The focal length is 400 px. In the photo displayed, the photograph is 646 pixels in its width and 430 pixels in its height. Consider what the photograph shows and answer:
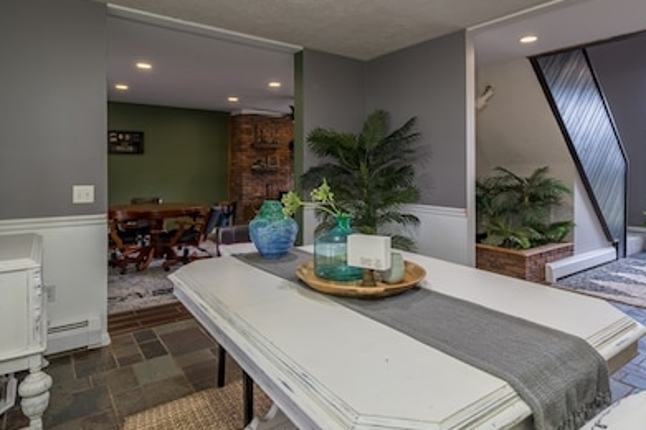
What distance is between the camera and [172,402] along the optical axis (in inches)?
90.0

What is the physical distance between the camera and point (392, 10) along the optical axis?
2.77 meters

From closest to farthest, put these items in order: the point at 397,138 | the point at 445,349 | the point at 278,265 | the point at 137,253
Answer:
the point at 445,349 → the point at 278,265 → the point at 397,138 → the point at 137,253

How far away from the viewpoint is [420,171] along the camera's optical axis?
12.2 feet

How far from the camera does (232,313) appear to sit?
4.33 ft

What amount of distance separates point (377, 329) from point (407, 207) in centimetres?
282

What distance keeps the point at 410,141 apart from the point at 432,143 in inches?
8.8

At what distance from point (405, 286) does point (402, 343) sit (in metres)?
0.36

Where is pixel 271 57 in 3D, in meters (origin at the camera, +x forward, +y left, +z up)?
(4.14, 0.54, 1.69)

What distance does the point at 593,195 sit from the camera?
5.01 m

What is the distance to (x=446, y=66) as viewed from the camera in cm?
336

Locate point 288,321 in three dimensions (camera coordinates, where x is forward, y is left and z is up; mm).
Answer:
(1244, 102, -305)

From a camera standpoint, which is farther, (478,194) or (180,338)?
(478,194)

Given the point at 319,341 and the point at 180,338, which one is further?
the point at 180,338

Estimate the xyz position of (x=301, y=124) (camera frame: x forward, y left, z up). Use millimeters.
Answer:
(3805, 205, 881)

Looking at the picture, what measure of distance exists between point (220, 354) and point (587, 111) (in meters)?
4.95

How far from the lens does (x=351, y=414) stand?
815 mm

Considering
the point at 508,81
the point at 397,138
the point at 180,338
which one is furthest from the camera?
the point at 508,81

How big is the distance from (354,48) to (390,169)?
47.3 inches

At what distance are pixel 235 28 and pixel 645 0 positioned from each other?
295 cm

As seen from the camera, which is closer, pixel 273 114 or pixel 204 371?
pixel 204 371

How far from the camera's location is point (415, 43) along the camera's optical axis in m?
3.56

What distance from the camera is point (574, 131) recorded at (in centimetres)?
458
